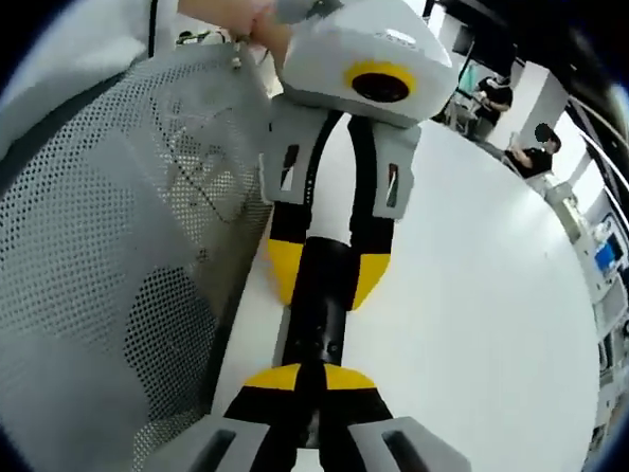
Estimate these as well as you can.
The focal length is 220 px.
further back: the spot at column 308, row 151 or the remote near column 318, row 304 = the remote near column 318, row 304
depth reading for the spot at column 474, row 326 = 171 mm
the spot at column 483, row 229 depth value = 275 mm
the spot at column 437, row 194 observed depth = 294 mm
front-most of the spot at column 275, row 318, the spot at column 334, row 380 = the spot at column 334, row 380
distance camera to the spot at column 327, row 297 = 155 mm
